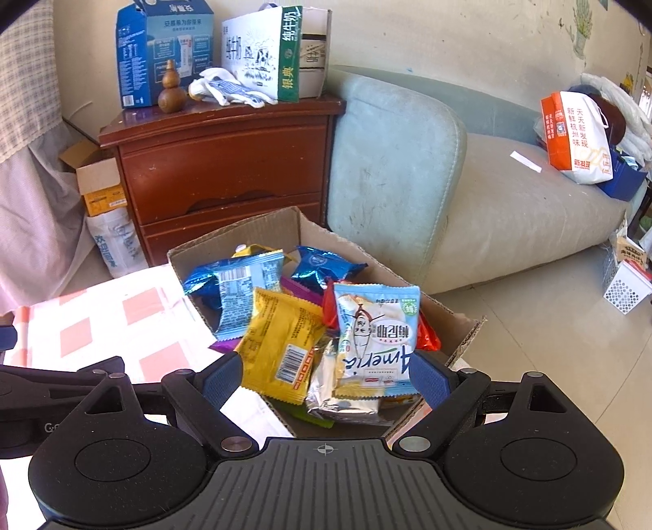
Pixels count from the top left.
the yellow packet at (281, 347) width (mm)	60
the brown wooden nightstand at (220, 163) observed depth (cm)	55.1
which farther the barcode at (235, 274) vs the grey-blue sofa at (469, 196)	grey-blue sofa
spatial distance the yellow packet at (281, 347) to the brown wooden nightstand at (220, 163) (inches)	18.5
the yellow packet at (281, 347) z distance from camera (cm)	22.2
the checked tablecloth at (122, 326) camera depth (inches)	12.7
